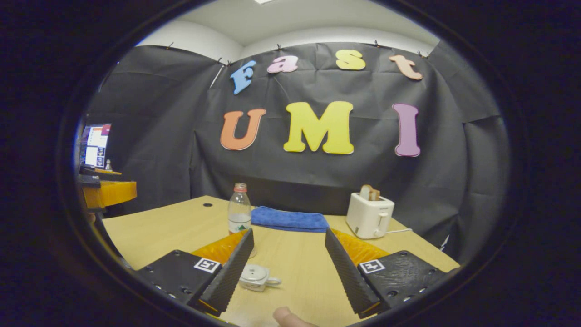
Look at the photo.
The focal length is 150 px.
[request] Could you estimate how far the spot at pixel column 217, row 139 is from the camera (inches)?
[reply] 35.8 in
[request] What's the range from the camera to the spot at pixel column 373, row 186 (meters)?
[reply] 0.640 m
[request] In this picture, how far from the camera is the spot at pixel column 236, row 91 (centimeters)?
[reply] 86.1 cm
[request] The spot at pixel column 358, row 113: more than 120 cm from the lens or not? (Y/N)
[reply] N
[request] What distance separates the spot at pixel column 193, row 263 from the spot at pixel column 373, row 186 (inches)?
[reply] 29.4 in
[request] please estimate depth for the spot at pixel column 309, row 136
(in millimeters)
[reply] 721 mm
